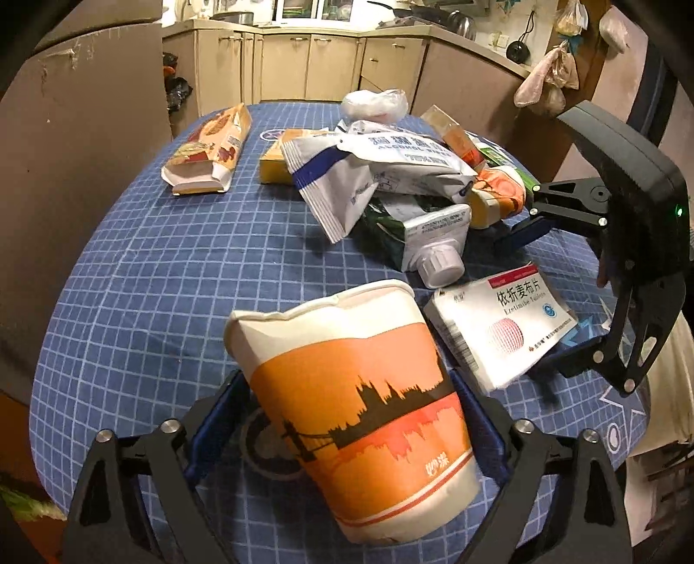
For this image, determine the depth of the point at column 478, row 238.
Answer:
20.5 centimetres
the depth at the point at column 224, row 255?
Answer:
16.0 centimetres
Given the point at column 375, row 430 and the point at column 361, row 293, return the one closer to the camera.
Answer:
the point at column 375, row 430
Of the point at column 371, row 385 and the point at column 355, row 96, which sits deeper in the scene?
Answer:
the point at column 355, row 96
Give me the range from the camera to the point at column 492, row 238.
Answer:
20.9 centimetres
For the log: distance between the point at column 375, row 430 and the point at column 371, row 385?
Answer:
1.4 centimetres
